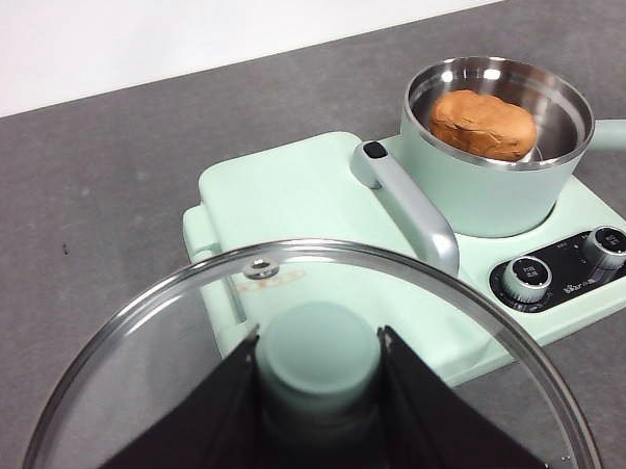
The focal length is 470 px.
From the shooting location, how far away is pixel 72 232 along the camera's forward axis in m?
0.51

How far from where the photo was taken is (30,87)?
638 millimetres

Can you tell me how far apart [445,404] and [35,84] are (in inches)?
28.31

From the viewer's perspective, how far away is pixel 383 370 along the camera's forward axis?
9.8 centimetres

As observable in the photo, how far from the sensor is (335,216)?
15.64 inches

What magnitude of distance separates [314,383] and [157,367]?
89 millimetres

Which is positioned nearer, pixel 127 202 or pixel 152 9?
pixel 127 202

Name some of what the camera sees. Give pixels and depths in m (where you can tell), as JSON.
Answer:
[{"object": "orange-brown potato", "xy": [483, 126], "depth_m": 0.402}, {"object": "glass lid", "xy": [166, 357]}]

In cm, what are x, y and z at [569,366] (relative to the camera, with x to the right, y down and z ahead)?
(21.7, 11.2, 39.9)

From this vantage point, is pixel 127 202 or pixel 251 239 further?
pixel 127 202

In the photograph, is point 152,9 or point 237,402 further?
point 152,9

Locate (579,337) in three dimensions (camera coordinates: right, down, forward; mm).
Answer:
(235, 91, 416)

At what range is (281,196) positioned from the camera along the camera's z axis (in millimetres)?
415

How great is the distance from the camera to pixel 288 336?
4.36 inches

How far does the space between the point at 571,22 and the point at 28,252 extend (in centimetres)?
87.8

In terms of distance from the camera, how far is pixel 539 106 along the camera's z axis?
1.461 ft

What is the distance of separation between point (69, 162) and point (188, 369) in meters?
0.50

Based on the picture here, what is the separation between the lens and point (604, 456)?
0.35 meters
